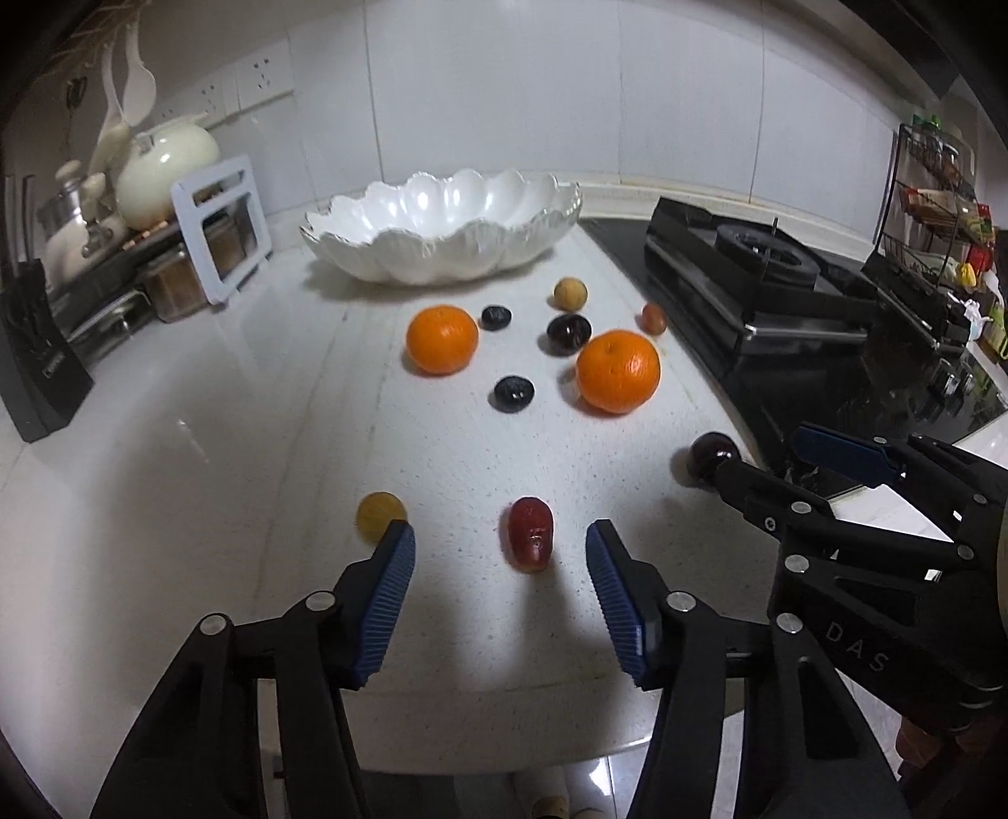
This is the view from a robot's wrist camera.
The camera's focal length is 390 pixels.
How long is it, the small red oblong fruit at pixel [530, 521]?
Answer: approximately 0.030 meters
I'm about to grab the small red oblong fruit at pixel [530, 521]. How wide is it?
Answer: approximately 0.018 meters
Is the dark cherry at pixel [568, 331] nearer the camera than the small red oblong fruit at pixel [530, 521], or is it the reverse?
Answer: the small red oblong fruit
Estimate the distance from the camera to the bowl.
Answer: approximately 0.244 meters
Measure the bowl at pixel [470, 225] to the small red oblong fruit at pixel [530, 521], straight line.
Answer: approximately 0.204 meters
